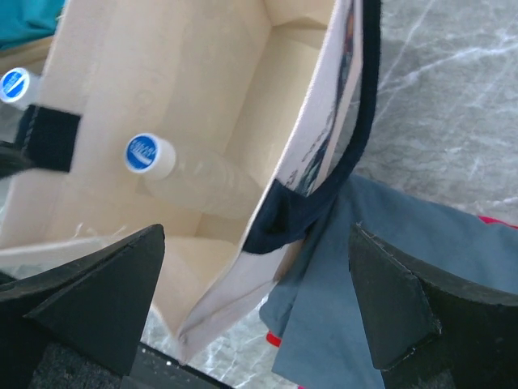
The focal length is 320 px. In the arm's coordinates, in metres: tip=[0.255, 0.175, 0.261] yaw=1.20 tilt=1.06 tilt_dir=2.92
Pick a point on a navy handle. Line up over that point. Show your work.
Navy handle: pixel (288, 212)
Where the gripper would land: (253, 232)
Error right in the image: about 0.014 m
Error up in the image: about 0.011 m
Image right, in the arm's axes = (cos(yaw), sin(yaw)) = (cos(1.20), sin(1.20)) = (0.362, 0.932)
Image up, in the arm's axes = (-sin(yaw), cos(yaw)) = (-0.932, 0.362)
Move = error right * image right + error up * image up = 0.014 * (0.362, 0.932) + 0.011 * (-0.932, 0.362) = (-0.005, 0.017) m
New position = tip + move = (0.255, 0.175) + (-0.005, 0.017) = (0.250, 0.192) m
Distance to move = sqrt((-0.005)^2 + 0.017^2) = 0.018 m
Lined up to begin with (within 0.02 m)? 0.018 < 0.02, so yes
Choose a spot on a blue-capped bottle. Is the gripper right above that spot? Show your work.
Blue-capped bottle: pixel (186, 174)
Where the gripper would land: (253, 232)
Error right in the image: about -0.080 m
Error up in the image: about 0.048 m
Image right, in the arm's axes = (cos(yaw), sin(yaw)) = (cos(1.20), sin(1.20)) = (0.362, 0.932)
Image up, in the arm's axes = (-sin(yaw), cos(yaw)) = (-0.932, 0.362)
Move = error right * image right + error up * image up = -0.080 * (0.362, 0.932) + 0.048 * (-0.932, 0.362) = (-0.074, -0.057) m
New position = tip + move = (0.255, 0.175) + (-0.074, -0.057) = (0.181, 0.118) m
Distance to move = sqrt((-0.074)^2 + (-0.057)^2) = 0.093 m
Lined up (within 0.02 m)? 0.093 >= 0.02, so no
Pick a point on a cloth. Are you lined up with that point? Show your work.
Cloth: pixel (312, 311)
Where the gripper would land: (253, 232)
Error right in the image: about 0.001 m
Error up in the image: about -0.076 m
Image right, in the arm's axes = (cos(yaw), sin(yaw)) = (cos(1.20), sin(1.20)) = (0.362, 0.932)
Image up, in the arm's axes = (-sin(yaw), cos(yaw)) = (-0.932, 0.362)
Move = error right * image right + error up * image up = 0.001 * (0.362, 0.932) + (-0.076) * (-0.932, 0.362) = (0.071, -0.027) m
New position = tip + move = (0.255, 0.175) + (0.071, -0.027) = (0.326, 0.148) m
Distance to move = sqrt(0.071^2 + (-0.027)^2) = 0.076 m
Lined up (within 0.02 m)? 0.076 >= 0.02, so no
